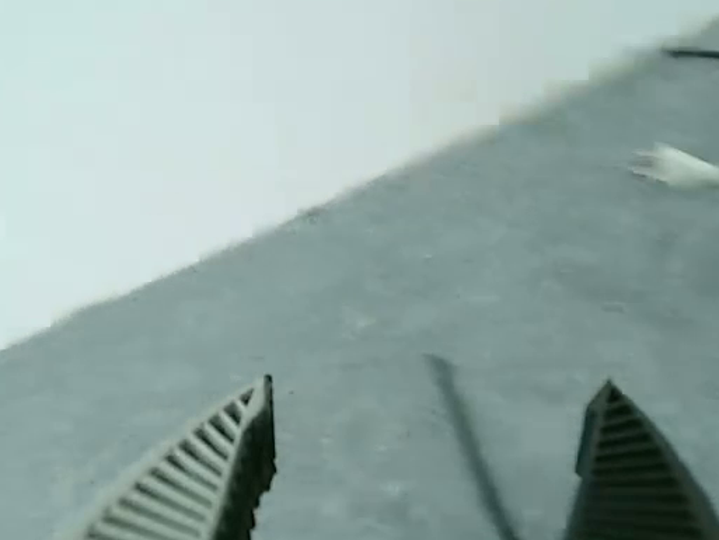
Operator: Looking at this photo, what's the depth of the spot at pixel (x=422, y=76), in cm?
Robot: 47.6 centimeters
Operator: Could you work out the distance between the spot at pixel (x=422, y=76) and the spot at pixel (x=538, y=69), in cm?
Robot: 10.1 centimeters
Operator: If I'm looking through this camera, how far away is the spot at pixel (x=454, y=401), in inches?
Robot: 12.6 inches
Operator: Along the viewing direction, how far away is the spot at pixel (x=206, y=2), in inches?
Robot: 15.7 inches
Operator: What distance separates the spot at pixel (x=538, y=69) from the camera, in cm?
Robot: 50.8 centimeters
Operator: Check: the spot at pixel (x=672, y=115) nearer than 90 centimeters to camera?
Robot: yes
